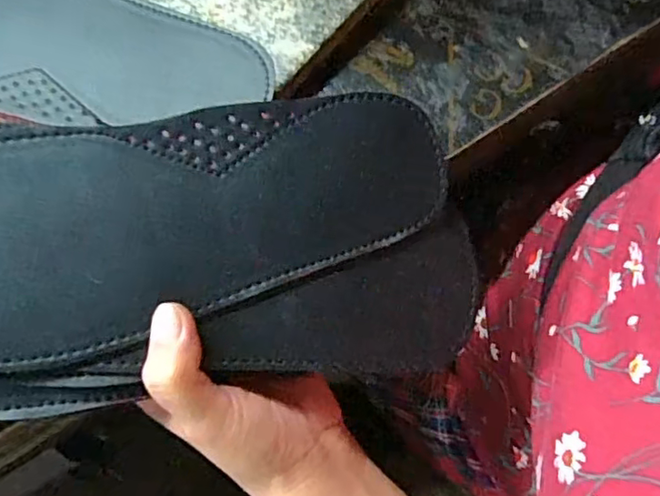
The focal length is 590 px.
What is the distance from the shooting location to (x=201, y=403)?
0.234m

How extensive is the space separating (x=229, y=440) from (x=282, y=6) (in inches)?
9.04

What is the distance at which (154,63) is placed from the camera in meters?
0.294

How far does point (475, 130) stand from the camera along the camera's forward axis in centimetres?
32.9

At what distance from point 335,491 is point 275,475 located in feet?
0.104

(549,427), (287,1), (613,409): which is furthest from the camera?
(287,1)

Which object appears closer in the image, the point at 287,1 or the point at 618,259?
the point at 618,259

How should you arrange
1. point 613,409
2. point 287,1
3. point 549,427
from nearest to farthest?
point 613,409 < point 549,427 < point 287,1

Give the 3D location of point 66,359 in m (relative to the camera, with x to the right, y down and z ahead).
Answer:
(-0.101, 0.042, 0.232)

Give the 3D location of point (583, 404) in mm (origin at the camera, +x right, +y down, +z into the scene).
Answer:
(111, 68, 254)

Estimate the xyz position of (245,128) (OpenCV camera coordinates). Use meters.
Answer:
(-0.036, -0.052, 0.252)

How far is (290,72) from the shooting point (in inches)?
12.50

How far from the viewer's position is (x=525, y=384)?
0.369m

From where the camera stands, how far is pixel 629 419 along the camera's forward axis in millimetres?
232

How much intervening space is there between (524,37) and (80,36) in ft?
0.810

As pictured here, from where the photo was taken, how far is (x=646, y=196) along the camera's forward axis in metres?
0.274

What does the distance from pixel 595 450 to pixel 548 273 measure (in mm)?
148

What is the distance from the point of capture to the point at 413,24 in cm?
34.4

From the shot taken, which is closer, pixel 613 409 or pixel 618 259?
pixel 613 409

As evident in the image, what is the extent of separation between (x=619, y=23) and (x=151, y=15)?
0.882 feet

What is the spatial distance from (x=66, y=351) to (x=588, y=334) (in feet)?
0.757

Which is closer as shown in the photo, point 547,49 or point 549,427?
point 549,427

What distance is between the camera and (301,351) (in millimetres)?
255
